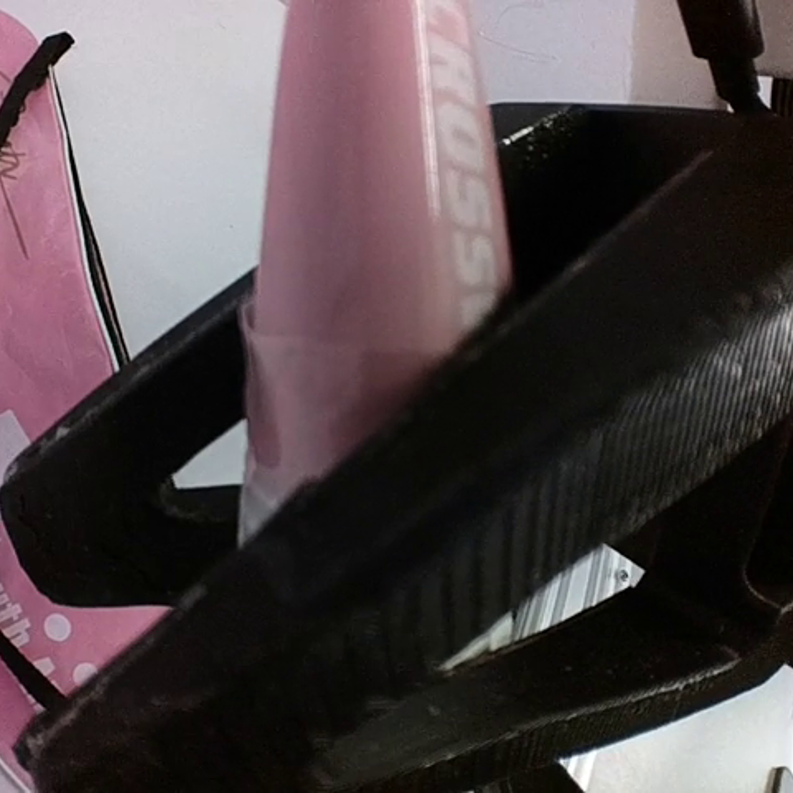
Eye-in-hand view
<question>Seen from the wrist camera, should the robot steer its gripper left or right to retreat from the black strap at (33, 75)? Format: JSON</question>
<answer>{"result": "right"}</answer>
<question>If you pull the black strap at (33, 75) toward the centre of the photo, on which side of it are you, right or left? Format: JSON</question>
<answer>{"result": "right"}</answer>
